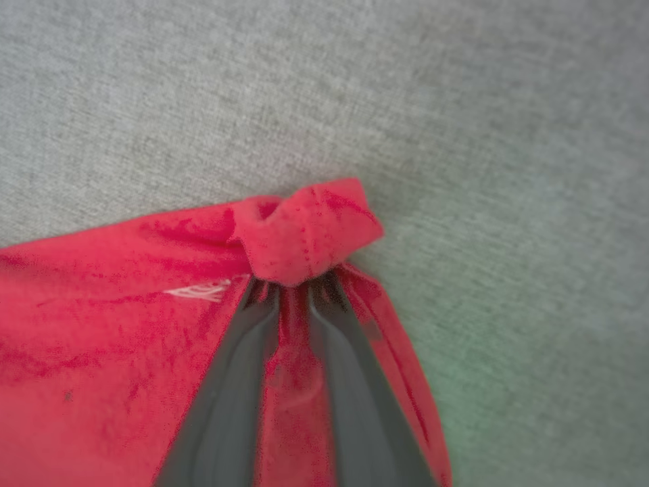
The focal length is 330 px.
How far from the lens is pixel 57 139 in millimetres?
80

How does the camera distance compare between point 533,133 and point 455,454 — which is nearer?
point 533,133

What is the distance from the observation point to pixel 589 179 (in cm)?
7.8

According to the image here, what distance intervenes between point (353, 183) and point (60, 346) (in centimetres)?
10.9

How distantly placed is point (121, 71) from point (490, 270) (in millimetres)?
103

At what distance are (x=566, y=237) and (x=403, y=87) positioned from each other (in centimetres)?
5.1

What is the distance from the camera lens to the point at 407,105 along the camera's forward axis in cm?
7.6

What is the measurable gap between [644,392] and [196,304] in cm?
12.2

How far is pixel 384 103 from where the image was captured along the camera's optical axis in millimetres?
76

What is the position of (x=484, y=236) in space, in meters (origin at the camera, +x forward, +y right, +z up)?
(0.082, 0.037, 0.002)

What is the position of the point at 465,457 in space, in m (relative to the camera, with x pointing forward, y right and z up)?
(0.098, 0.040, -0.061)

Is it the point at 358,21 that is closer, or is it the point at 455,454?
the point at 358,21

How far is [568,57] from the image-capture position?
0.239 feet

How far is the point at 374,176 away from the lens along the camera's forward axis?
79 millimetres

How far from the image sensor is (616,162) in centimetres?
7.7

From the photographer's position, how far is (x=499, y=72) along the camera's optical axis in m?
0.074

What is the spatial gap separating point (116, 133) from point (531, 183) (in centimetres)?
10.1

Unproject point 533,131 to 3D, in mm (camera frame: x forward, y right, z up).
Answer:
(76, 46, 25)

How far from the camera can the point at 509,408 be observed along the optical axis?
9.3 cm

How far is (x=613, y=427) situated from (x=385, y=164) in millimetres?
94
